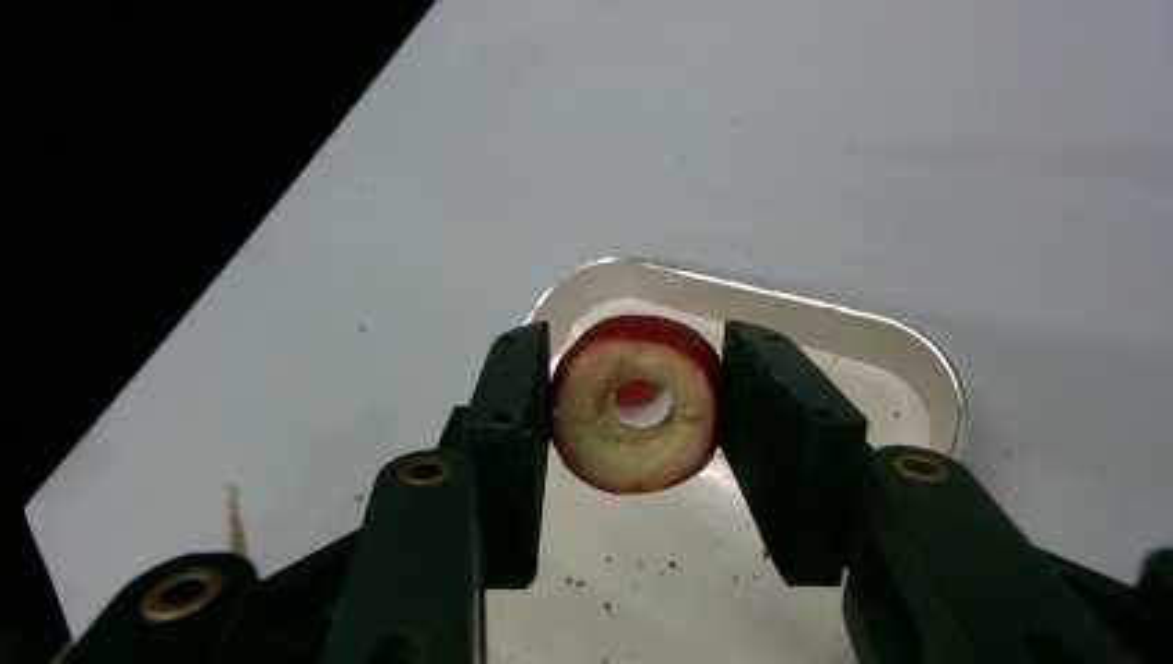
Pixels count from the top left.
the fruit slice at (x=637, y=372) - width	2.4 centimeters
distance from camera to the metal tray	17.4 centimeters
